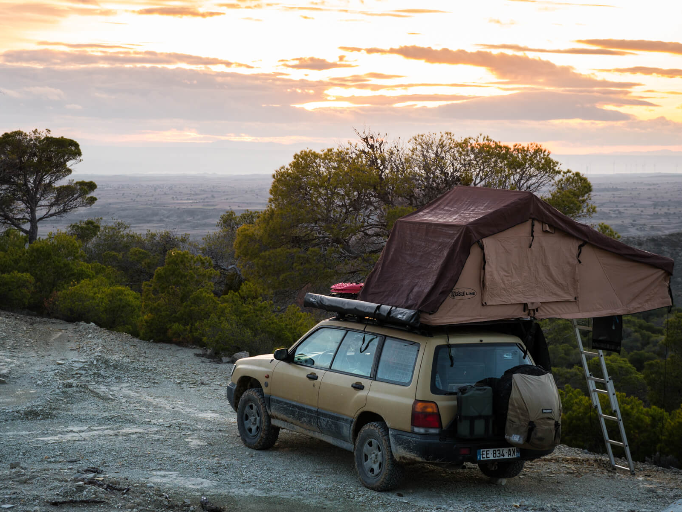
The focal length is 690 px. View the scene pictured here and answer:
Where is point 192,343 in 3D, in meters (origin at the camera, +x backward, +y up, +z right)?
(-18.73, -2.39, -4.06)

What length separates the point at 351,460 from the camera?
7.84 metres

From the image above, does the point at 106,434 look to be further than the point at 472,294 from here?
Yes

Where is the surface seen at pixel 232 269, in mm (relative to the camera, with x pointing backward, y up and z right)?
(-30819, -583, -4842)

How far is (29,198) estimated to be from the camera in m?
35.4

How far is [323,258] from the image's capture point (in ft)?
80.8

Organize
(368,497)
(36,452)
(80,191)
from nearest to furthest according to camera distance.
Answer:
(368,497), (36,452), (80,191)

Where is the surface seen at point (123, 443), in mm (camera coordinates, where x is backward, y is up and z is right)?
(-8391, -2295, -2654)

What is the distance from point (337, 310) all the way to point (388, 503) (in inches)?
82.8

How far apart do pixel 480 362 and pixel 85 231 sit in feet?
113

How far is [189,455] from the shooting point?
26.0 feet

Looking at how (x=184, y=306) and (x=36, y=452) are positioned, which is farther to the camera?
(x=184, y=306)

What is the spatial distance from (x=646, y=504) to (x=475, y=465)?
1.97m

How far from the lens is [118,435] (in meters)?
8.92

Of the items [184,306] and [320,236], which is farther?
[320,236]

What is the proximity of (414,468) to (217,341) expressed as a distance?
10299 mm

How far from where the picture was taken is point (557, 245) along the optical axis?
755cm

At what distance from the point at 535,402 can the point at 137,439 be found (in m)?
5.08

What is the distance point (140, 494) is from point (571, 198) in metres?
20.9

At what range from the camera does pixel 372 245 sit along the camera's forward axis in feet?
83.4

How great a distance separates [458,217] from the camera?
7.52m

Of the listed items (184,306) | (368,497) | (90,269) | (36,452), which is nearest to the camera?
(368,497)

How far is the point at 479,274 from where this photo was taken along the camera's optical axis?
7.03 metres
